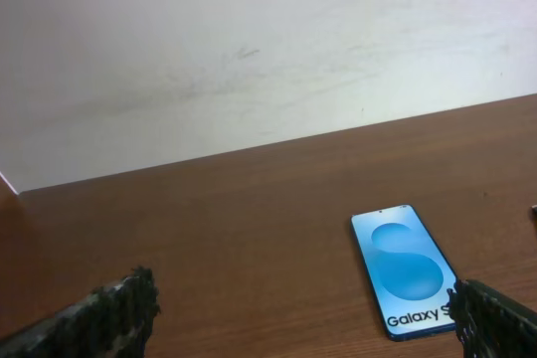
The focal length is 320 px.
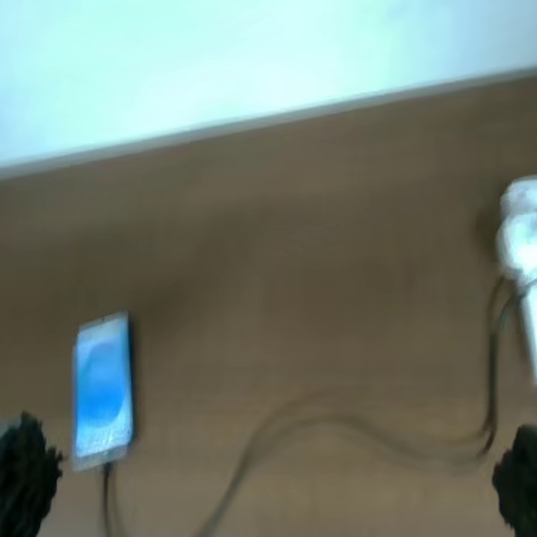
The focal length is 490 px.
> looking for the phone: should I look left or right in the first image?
right
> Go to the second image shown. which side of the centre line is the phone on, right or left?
left
